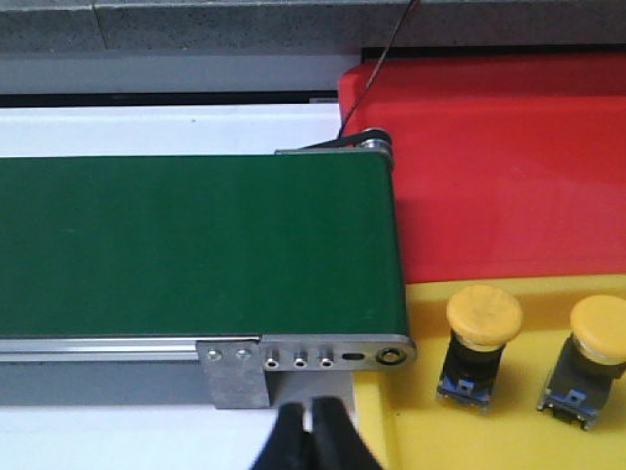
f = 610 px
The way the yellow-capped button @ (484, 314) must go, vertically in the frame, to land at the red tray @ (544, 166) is up.
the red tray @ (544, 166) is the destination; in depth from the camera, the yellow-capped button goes farther
